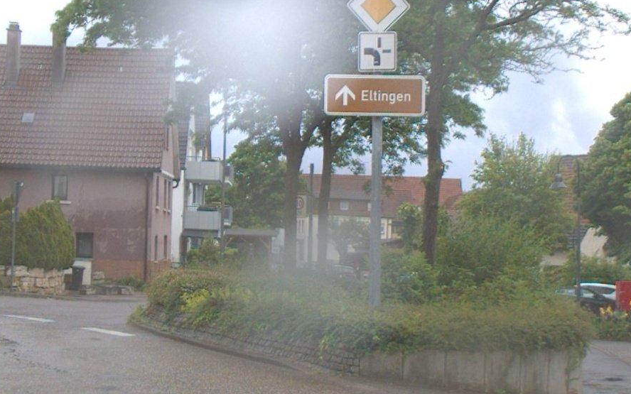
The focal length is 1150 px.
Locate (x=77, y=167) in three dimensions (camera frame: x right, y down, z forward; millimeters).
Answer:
(-10324, -1232, 49481)

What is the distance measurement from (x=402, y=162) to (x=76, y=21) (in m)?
10.4

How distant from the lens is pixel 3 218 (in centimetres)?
3818

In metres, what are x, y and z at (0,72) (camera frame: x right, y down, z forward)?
(-14.56, -5.45, 52.89)

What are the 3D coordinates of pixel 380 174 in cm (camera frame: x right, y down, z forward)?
(171, -56, 3023)

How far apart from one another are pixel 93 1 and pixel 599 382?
12.0 m

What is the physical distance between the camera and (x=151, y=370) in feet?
44.7

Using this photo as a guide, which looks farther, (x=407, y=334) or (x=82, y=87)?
(x=82, y=87)

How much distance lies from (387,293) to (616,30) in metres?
5.67

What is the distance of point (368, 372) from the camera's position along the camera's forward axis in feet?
43.9

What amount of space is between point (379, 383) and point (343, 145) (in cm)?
1523

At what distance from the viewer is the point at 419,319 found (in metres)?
14.2

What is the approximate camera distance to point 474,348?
1353 centimetres

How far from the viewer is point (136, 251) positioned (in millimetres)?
49716

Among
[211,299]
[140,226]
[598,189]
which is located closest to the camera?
[211,299]

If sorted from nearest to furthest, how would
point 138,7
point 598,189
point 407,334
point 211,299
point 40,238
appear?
point 407,334
point 211,299
point 138,7
point 40,238
point 598,189

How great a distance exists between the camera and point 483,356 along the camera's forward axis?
13.5 meters

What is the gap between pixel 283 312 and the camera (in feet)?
50.3

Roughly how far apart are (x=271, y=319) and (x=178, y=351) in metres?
1.40

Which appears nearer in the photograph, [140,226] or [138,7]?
[138,7]

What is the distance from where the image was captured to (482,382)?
1354 cm

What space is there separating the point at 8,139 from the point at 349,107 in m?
38.2

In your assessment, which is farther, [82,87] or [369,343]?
[82,87]
